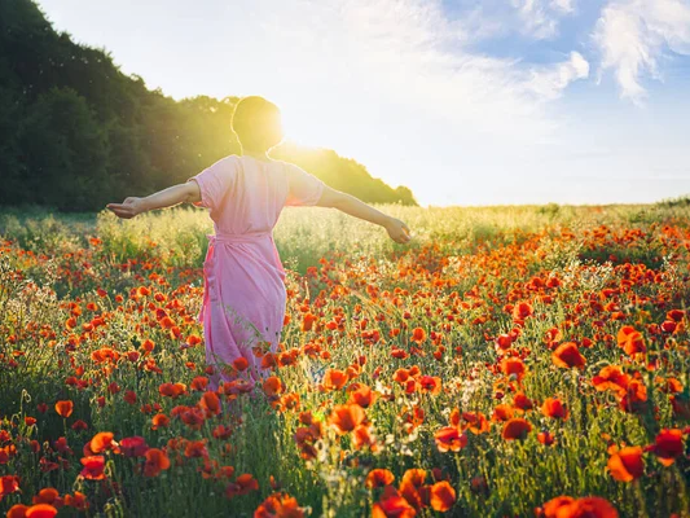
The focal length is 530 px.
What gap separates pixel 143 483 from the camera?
2.11 m

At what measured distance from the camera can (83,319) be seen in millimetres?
4707

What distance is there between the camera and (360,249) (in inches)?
355

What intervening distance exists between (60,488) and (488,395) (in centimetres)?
186

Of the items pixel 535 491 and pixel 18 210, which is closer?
pixel 535 491

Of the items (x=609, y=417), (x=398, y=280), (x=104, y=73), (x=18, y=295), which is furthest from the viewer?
(x=104, y=73)

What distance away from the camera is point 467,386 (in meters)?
1.96

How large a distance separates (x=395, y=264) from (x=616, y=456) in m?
5.90

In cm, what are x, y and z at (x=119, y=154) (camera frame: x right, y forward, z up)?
(-1235, 2848, 571)

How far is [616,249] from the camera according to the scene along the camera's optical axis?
23.7 feet

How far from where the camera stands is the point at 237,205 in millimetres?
3046

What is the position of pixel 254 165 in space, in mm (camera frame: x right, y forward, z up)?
(-539, 3105, 557)

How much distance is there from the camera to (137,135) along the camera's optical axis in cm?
2983

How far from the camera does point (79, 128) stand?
24752 millimetres

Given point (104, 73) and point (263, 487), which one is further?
point (104, 73)

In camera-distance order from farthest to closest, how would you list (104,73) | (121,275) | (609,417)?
(104,73)
(121,275)
(609,417)

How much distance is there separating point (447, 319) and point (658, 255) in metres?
4.77

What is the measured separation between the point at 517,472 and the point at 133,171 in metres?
30.3

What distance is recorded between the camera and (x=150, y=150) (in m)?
31.6

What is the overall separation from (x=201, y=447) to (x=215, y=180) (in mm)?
1681

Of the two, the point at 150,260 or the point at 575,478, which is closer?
the point at 575,478

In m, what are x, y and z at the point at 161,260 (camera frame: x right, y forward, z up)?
(-2.95, 8.35, -0.03)

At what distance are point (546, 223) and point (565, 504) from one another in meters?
12.0
